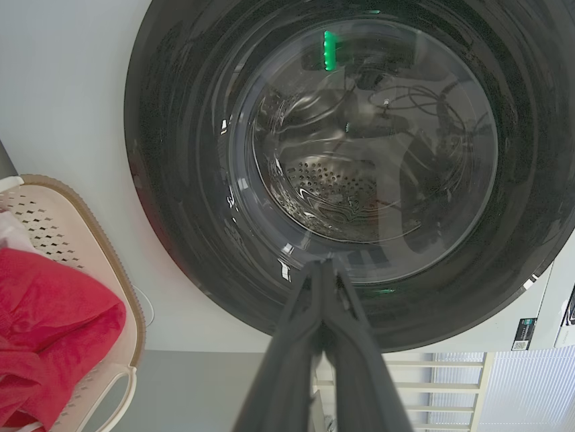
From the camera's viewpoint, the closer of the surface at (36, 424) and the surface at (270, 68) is the surface at (270, 68).
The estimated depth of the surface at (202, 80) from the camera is 0.310m.
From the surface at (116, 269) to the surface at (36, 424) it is 0.183m.
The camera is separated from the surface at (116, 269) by 0.455m.
